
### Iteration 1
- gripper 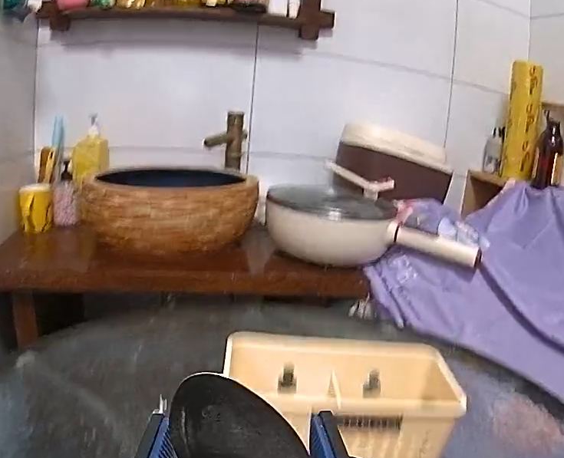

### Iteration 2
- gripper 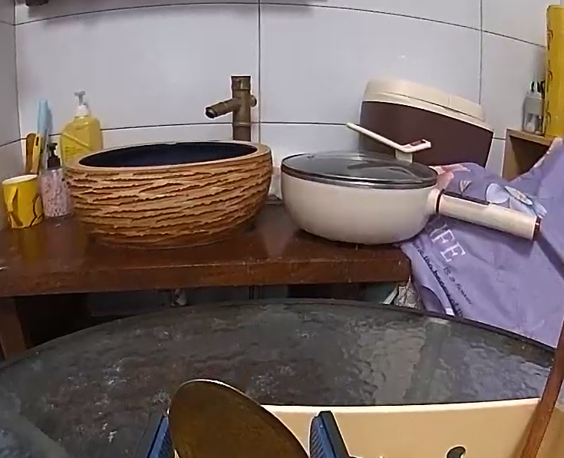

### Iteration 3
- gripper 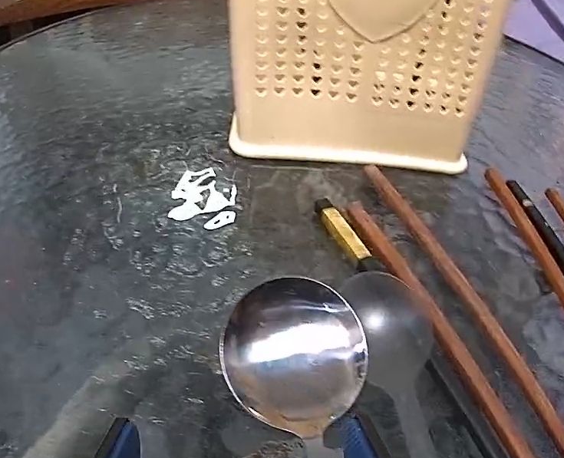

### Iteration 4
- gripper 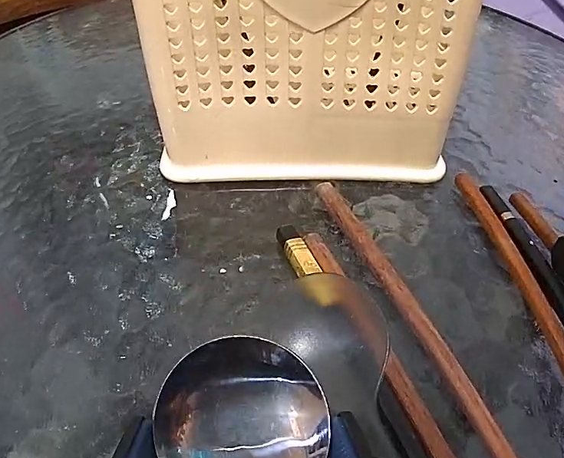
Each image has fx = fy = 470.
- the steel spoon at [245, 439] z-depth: 11.1 centimetres
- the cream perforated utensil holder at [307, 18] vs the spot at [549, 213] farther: the spot at [549, 213]
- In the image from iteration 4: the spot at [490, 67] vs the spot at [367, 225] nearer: the spot at [367, 225]
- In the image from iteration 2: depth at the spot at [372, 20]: 108.3 centimetres
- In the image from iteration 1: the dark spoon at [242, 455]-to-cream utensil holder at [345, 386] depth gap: 20.3 centimetres
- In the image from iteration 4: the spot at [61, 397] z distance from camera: 12.9 centimetres
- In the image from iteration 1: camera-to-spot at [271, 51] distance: 122.0 centimetres
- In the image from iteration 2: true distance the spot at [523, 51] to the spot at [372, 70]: 48.1 centimetres
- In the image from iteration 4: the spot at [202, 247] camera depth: 17.9 centimetres
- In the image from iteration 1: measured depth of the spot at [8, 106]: 94.1 centimetres
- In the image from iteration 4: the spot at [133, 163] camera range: 22.3 centimetres
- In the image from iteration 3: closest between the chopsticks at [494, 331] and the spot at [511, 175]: the chopsticks at [494, 331]
